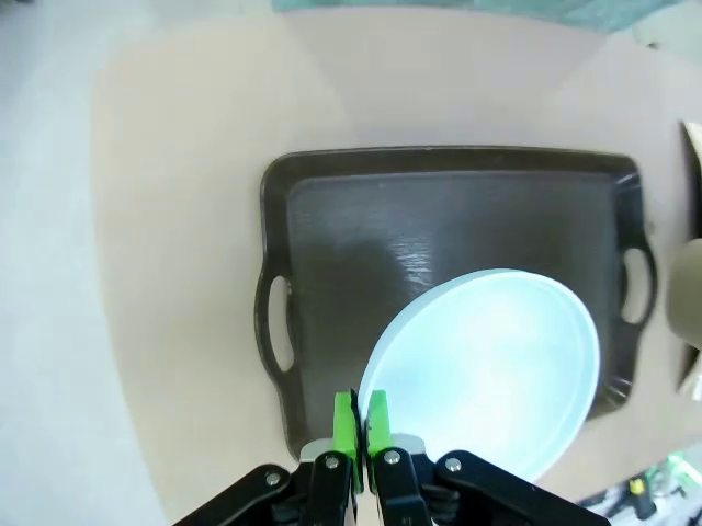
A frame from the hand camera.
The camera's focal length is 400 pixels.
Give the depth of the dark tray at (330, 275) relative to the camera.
The dark tray at (330, 275) sits about 351 mm away.
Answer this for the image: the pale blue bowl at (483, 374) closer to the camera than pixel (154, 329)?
Yes
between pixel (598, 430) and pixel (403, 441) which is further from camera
That's pixel (598, 430).
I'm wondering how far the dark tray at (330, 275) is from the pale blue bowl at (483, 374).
About 201 mm.
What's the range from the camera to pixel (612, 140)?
Roughly 362 mm from the viewpoint.
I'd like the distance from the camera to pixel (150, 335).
Maybe 347 mm.
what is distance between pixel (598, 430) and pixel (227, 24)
Straight line: 614 mm.
